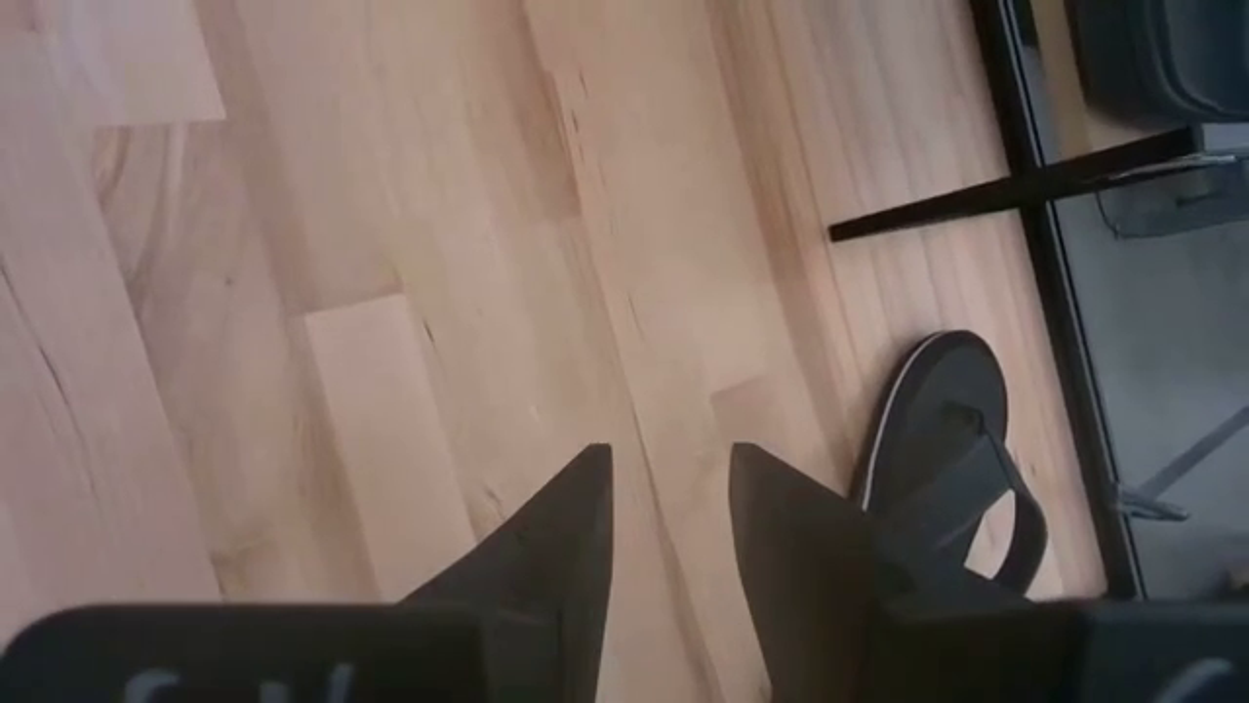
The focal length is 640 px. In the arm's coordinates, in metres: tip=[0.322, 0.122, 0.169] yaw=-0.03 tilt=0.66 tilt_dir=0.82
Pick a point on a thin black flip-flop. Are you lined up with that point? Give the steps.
Thin black flip-flop: at (939, 469)
Where the gripper would land if lowered straight down: (450, 441)
Offset right in the picture ≈ 0.262 m
Offset up in the picture ≈ -0.017 m
Picture right, in the arm's axes = (cos(yaw), sin(yaw)) = (cos(-0.03), sin(-0.03)) = (1.000, -0.030)
Picture up, in the arm's axes = (-sin(yaw), cos(yaw)) = (0.030, 1.000)
Move = offset right × picture right + offset up × picture up = 0.262 × (1.000, -0.030) + (-0.017) × (0.030, 1.000) = (0.261, -0.025) m
Target = tip + move = (0.322, 0.122) + (0.261, -0.025) = (0.583, 0.097) m
Distance to move = √(0.261² + (-0.025)²) = 0.262 m
Lined up (within 0.02 m)? 0.262 ≥ 0.02, so no
